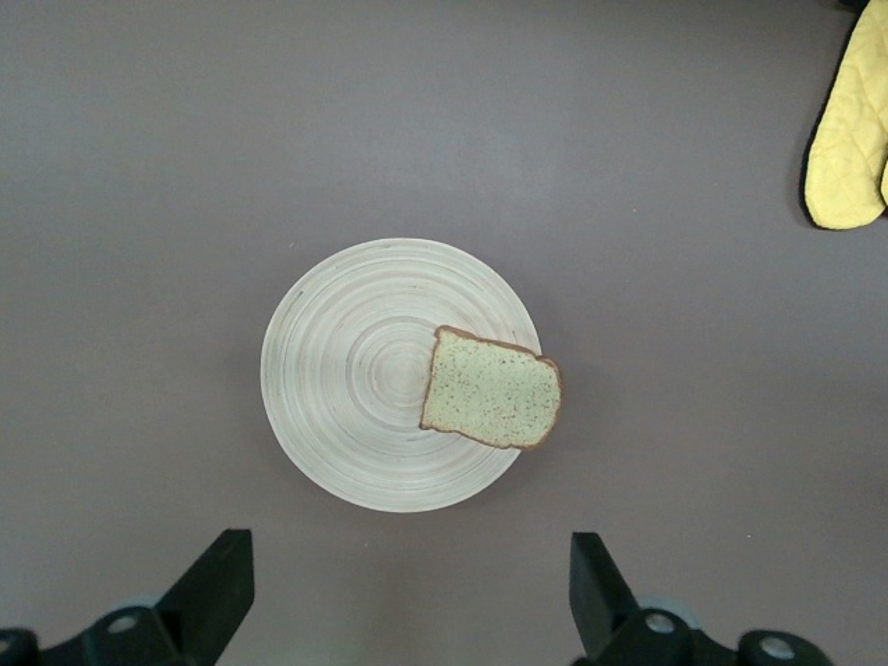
Question: How far would my fingertips travel in a straight line to get to the bread near (494, 391)? Roughly is fine. Use a full sentence.
Answer: Measured at the fingertips, my distance to the bread near (494, 391) is 40 cm.

Question: which way to nudge the arm for the plate near (350, 336), left or right
Use a full sentence.
Answer: The plate near (350, 336) is positioned to the gripper's left.

Question: For the hand to aim right at the plate near (350, 336), up or down according to its camera? Use a full sentence.
Answer: In the wrist camera frame, the gripper points at the plate near (350, 336) by going up.

Question: depth from camera for the plate near (350, 336)
Roughly is fine. Use a full sentence.
Answer: The plate near (350, 336) is at a depth of 59 cm.

